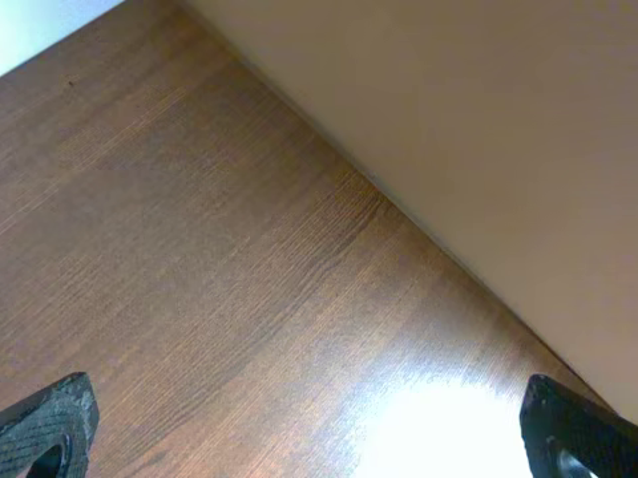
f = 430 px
The scene depth at the surface at (456, 116) is 15 inches.
The scene depth at the surface at (428, 337) is 20 inches.
The scene depth at the surface at (293, 422) is 18 inches.
